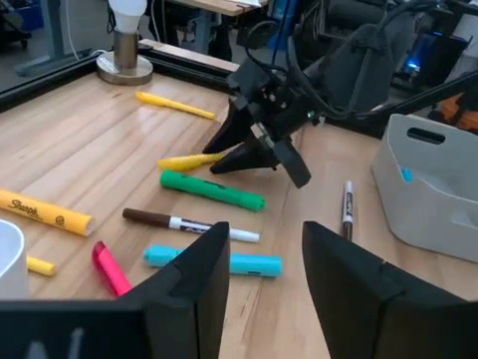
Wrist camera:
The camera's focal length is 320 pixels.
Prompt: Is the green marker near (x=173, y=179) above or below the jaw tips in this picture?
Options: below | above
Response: above

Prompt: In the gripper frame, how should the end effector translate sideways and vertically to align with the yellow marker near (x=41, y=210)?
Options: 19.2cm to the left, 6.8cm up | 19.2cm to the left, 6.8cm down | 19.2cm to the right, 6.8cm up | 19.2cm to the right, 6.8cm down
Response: 19.2cm to the left, 6.8cm down

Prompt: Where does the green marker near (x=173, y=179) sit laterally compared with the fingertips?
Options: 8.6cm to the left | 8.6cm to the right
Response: 8.6cm to the left

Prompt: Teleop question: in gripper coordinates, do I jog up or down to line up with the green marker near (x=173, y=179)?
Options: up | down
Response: down

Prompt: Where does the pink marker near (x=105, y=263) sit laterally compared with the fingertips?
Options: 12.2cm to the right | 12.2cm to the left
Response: 12.2cm to the left

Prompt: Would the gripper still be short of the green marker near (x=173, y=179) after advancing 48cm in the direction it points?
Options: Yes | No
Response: No

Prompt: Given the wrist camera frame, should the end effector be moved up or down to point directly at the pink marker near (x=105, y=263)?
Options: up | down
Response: down

